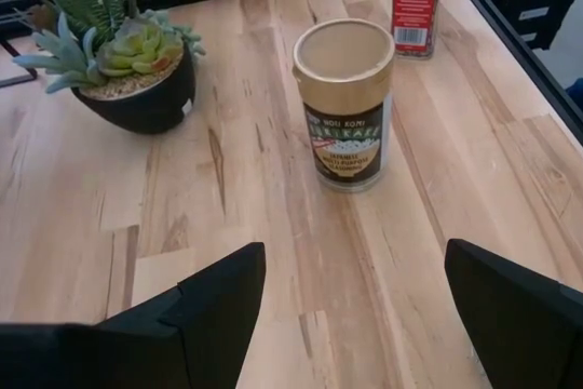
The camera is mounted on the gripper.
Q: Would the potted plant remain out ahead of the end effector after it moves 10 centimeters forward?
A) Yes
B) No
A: A) Yes
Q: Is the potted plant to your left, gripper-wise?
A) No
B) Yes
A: B) Yes
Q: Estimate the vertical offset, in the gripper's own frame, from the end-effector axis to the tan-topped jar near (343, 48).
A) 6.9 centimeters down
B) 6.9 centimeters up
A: B) 6.9 centimeters up
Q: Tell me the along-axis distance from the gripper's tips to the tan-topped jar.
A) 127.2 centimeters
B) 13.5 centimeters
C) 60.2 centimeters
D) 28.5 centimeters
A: B) 13.5 centimeters
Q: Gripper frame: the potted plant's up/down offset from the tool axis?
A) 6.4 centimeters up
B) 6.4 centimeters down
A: A) 6.4 centimeters up
